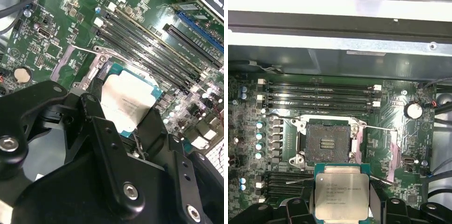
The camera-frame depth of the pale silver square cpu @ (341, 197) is 14.3 cm.
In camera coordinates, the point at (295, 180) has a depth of 25.5 cm.
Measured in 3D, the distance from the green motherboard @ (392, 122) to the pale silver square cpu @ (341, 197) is 14.7 cm.
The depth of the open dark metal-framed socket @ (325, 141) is 25.4 cm.
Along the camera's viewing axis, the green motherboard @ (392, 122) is 26.1 cm out.
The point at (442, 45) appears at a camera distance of 10.9 cm.
